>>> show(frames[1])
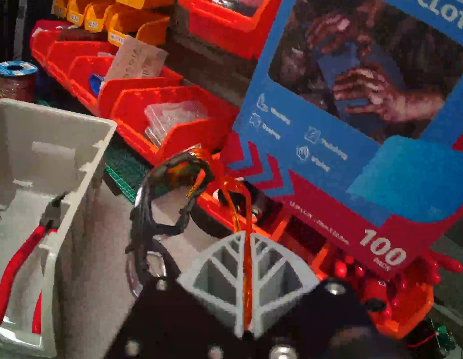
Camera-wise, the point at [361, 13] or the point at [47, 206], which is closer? The point at [361, 13]
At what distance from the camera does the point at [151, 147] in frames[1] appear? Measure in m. 0.288 m
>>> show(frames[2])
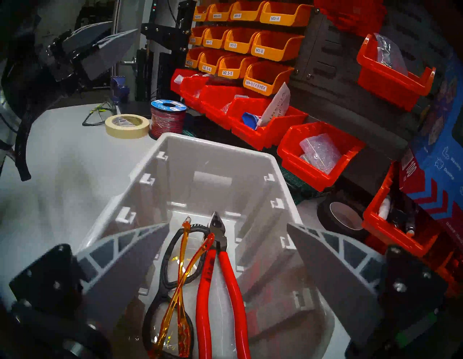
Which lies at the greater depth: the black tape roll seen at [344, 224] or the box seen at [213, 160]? The black tape roll
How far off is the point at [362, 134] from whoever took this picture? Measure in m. 0.340 m
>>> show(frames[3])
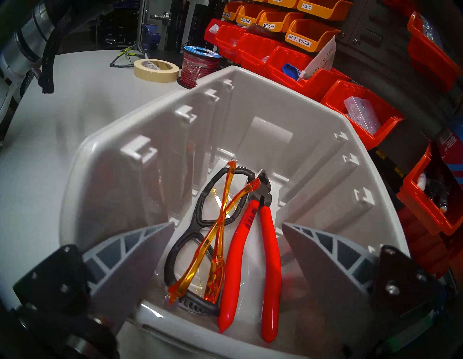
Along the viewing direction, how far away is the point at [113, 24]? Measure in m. 2.690 m
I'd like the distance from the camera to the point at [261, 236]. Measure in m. 0.199 m
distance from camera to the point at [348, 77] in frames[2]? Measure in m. 0.326 m
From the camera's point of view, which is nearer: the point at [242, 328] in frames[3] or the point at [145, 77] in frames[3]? The point at [242, 328] in frames[3]
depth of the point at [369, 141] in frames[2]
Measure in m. 0.334 m
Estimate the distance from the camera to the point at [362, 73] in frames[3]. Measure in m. 0.327 m
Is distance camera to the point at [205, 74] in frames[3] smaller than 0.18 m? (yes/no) No
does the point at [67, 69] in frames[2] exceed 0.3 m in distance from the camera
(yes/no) No
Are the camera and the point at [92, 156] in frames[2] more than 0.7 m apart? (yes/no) No
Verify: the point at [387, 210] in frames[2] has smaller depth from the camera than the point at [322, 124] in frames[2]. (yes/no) Yes
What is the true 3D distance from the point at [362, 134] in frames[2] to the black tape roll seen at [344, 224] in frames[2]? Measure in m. 0.194 m
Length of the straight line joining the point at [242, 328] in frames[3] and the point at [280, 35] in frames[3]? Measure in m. 0.556 m
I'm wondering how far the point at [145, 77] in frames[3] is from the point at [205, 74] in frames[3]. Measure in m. 0.144 m
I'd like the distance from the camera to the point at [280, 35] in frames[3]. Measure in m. 0.389 m
